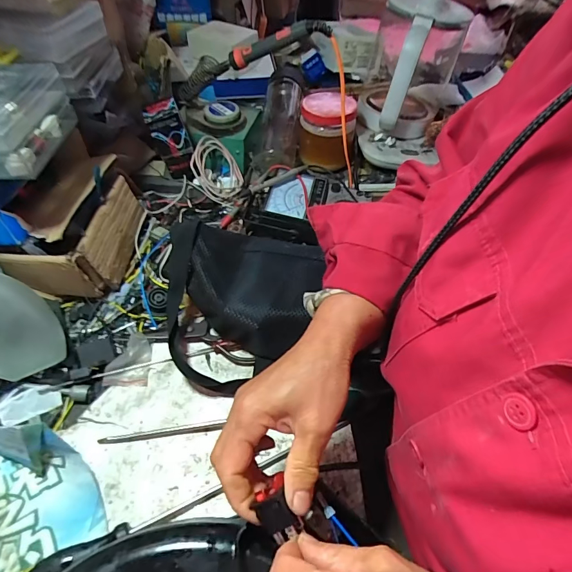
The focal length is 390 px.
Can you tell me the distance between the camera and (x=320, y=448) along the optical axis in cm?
26.2

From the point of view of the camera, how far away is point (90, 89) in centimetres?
41.4

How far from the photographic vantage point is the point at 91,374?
0.441m

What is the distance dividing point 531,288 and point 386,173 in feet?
1.727

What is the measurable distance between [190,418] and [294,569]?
253 millimetres

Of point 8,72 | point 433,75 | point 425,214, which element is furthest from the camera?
point 433,75

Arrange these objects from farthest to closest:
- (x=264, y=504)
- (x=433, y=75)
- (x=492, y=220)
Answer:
(x=433, y=75) > (x=264, y=504) > (x=492, y=220)

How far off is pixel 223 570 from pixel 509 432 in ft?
0.713

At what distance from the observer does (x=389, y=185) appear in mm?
661

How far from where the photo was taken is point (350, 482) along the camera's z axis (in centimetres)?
40.3

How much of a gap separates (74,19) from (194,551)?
47.9cm

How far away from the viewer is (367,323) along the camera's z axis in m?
0.304

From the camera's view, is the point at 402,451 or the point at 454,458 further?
the point at 402,451

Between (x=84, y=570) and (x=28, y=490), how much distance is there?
6.14 inches

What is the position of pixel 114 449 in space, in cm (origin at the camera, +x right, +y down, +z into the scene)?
(-18.4, 17.5, 41.5)

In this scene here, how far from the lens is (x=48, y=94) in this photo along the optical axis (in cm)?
38.5

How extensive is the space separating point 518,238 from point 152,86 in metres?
0.635

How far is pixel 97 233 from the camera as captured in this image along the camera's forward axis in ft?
1.543

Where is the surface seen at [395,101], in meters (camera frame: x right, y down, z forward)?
(0.173, -0.293, 0.614)

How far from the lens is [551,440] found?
17.1 cm

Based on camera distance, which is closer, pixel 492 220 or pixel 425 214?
pixel 492 220

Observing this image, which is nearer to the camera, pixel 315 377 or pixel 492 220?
pixel 492 220

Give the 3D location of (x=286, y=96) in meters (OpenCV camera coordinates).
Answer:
(0.001, -0.335, 0.685)
